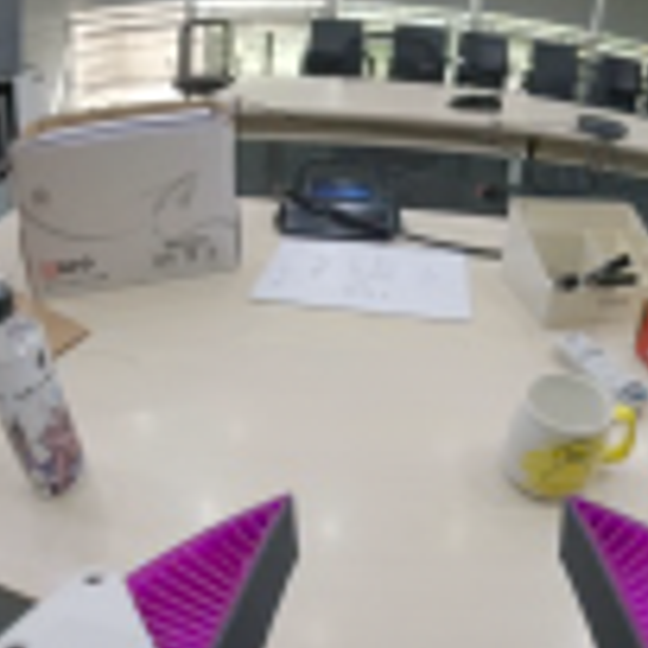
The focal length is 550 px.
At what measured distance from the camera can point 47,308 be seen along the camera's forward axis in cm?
70.7

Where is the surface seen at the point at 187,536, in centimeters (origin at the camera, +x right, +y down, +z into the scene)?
(-11.8, 17.2, 42.3)

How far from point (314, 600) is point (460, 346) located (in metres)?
0.377

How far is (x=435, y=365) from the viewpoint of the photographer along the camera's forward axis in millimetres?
625

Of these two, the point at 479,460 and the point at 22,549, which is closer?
the point at 22,549

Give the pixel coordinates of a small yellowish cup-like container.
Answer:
(574, 422)

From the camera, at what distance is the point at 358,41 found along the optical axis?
4.426m

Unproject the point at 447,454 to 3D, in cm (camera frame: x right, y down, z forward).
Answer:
(11.4, 12.4, 50.6)

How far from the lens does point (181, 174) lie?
703 millimetres

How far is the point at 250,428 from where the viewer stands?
0.536 m

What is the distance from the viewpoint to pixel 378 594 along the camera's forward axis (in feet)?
1.245

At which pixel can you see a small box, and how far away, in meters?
(574, 244), 0.749 meters

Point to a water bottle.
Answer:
(22, 397)

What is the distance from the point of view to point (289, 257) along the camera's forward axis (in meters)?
0.848

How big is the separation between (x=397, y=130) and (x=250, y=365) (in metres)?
1.510

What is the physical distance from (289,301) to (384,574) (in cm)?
42.0

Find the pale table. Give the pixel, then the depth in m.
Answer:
(327, 416), 0.552 m

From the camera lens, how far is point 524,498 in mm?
454

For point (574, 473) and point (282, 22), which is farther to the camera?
point (282, 22)

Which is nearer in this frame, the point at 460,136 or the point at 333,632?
the point at 333,632

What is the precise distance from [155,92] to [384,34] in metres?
2.270
